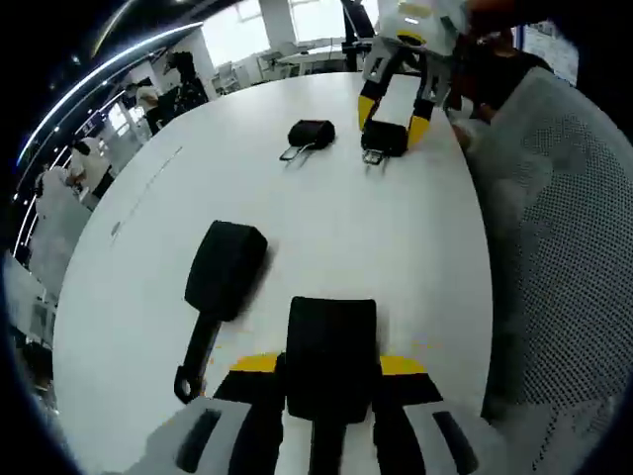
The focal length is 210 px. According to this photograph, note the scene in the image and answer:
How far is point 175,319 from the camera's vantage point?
22.8cm

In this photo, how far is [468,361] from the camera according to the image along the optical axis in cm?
15.9

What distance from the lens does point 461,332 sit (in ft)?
0.574

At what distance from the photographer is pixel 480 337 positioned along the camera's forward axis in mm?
168

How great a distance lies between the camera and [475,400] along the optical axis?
13.7cm

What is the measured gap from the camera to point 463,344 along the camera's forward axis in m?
0.168

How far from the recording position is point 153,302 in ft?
0.814

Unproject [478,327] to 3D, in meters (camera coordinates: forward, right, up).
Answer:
(0.174, 0.164, -0.080)

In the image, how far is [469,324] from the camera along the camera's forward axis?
177 millimetres

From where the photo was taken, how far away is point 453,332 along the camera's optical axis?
177 millimetres
